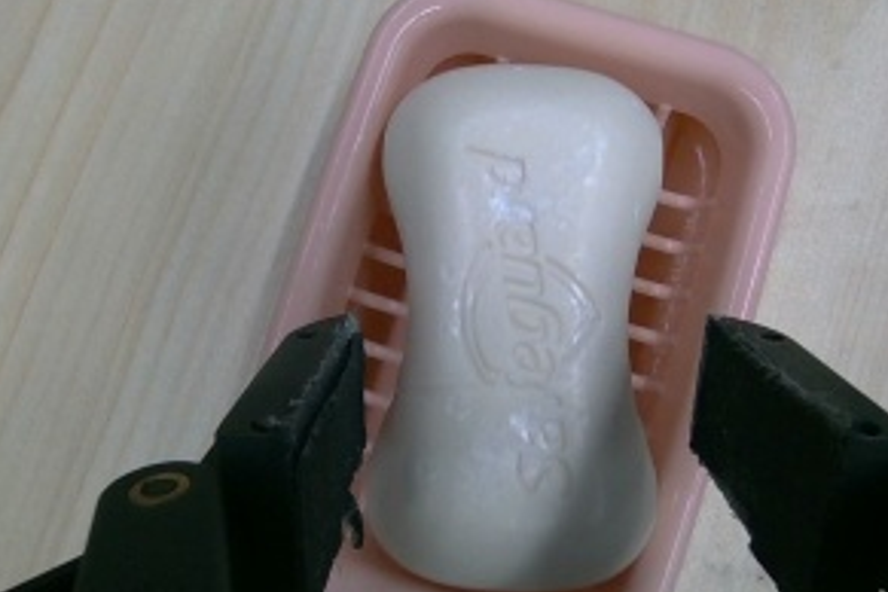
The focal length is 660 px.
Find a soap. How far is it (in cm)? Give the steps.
Position in the image: (511, 483)
Edges: (508, 590), (517, 66)
Apparent size = √((517 - 508)² + (590 - 66)²) = 524 px
Physical size ≈ 8.9 cm
Distance = focal length · physical size / apparent size = 660 · 8.9 / 524 = 11.2 cm
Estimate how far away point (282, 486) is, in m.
0.068
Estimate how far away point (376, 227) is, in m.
0.134
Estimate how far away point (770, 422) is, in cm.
8.0
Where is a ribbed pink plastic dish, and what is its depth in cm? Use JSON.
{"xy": [465, 22], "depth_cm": 12.8}
